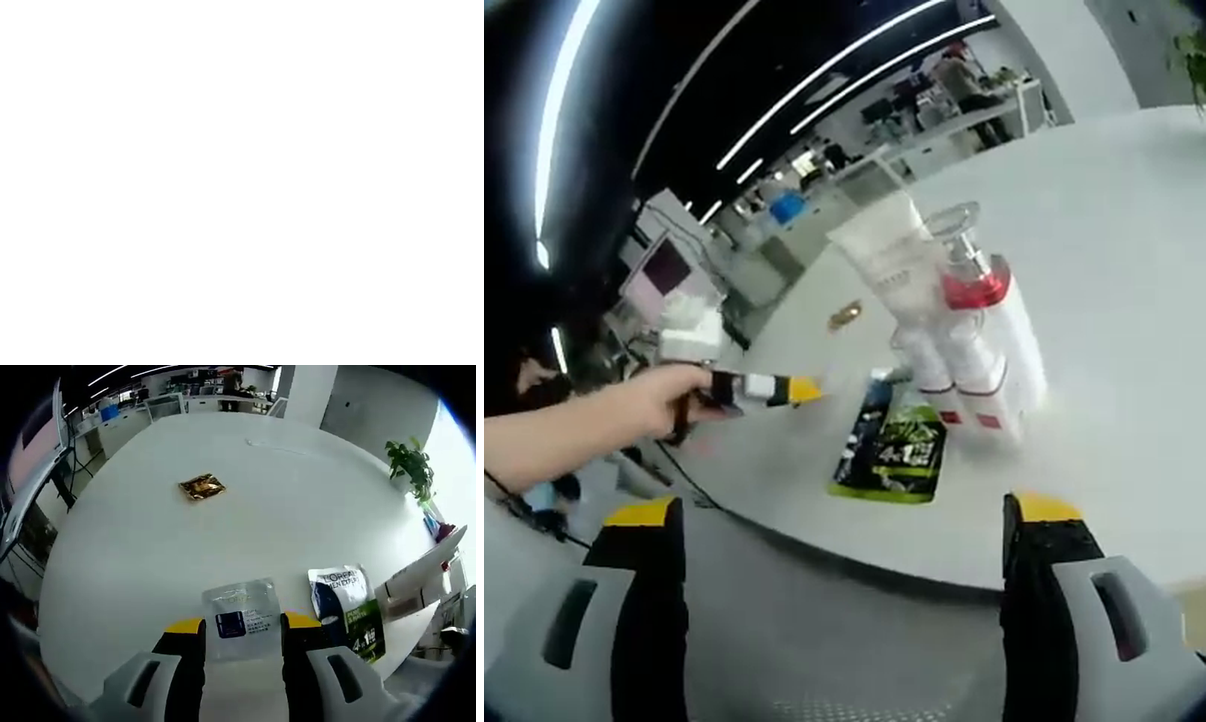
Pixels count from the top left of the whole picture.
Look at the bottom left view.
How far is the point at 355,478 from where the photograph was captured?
372mm

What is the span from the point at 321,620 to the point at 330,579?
5.6 cm

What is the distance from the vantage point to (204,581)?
0.162 metres

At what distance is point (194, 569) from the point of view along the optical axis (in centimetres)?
16.9

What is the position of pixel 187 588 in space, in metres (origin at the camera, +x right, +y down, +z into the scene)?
(-0.057, 0.048, 0.155)

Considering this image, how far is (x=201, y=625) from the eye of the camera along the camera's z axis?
0.296ft

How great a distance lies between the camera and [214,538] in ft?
0.634

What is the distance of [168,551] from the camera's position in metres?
0.177

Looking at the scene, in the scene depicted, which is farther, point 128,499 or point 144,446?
point 144,446

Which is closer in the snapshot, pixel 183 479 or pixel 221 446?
pixel 183 479

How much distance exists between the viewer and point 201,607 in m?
0.146

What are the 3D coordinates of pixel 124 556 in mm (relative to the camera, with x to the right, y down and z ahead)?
(-153, 18, 164)

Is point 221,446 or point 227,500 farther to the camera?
point 221,446

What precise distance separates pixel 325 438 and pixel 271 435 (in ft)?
1.369

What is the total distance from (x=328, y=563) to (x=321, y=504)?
0.412 feet

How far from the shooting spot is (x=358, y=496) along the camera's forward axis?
30.8 centimetres

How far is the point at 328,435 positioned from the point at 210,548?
1.049 meters
